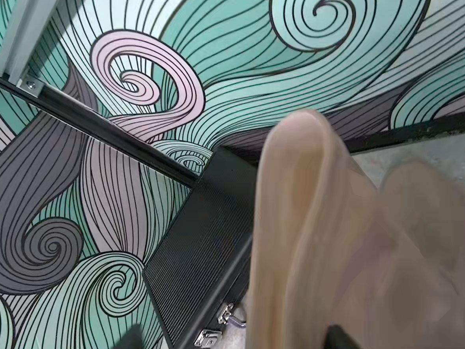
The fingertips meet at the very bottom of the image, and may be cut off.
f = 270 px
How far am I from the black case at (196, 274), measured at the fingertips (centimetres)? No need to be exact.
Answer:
approximately 35 cm
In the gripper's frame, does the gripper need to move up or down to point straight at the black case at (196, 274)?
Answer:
down
